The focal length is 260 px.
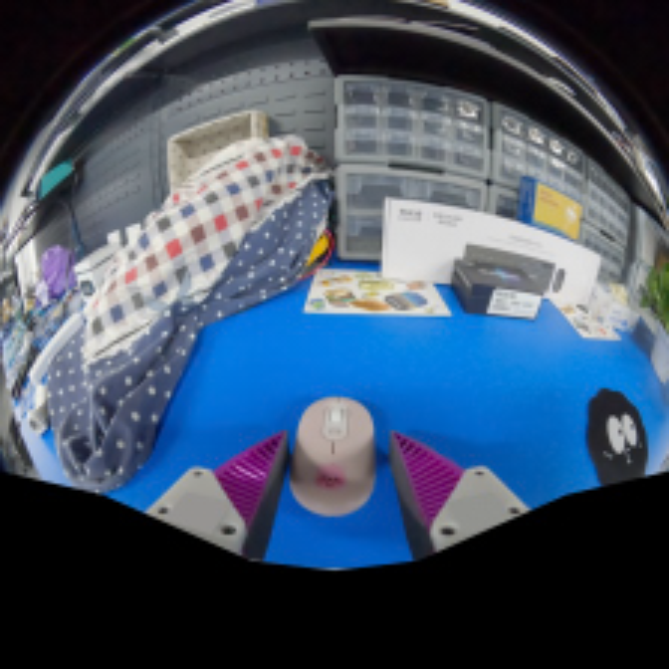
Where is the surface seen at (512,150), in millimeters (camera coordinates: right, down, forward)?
(339, -350, 306)

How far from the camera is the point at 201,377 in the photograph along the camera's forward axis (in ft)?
0.852

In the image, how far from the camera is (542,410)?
20.6cm

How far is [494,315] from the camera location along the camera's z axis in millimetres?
354

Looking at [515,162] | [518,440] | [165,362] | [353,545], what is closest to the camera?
[353,545]

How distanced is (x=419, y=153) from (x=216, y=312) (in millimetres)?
430

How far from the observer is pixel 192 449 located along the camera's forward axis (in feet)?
0.616

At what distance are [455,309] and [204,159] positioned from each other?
68.8 cm

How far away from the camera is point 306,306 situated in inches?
14.81

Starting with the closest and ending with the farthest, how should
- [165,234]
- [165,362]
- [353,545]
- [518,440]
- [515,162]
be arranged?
1. [353,545]
2. [518,440]
3. [165,362]
4. [165,234]
5. [515,162]

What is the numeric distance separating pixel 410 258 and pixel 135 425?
0.443 m

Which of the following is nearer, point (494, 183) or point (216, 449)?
point (216, 449)

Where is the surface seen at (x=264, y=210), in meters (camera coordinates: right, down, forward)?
(-0.108, -0.187, 0.357)

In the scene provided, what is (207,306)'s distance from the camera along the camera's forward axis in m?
0.332

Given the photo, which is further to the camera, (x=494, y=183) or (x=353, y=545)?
(x=494, y=183)

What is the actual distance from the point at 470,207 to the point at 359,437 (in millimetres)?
450

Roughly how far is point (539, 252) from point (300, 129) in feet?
1.920

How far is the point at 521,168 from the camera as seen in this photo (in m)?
0.325

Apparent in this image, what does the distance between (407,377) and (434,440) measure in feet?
0.253

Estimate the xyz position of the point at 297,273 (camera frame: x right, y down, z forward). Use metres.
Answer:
(-0.060, -0.095, 0.402)

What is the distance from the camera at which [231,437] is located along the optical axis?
0.202 metres

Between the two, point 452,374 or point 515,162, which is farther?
point 515,162

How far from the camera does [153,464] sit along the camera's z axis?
168 millimetres
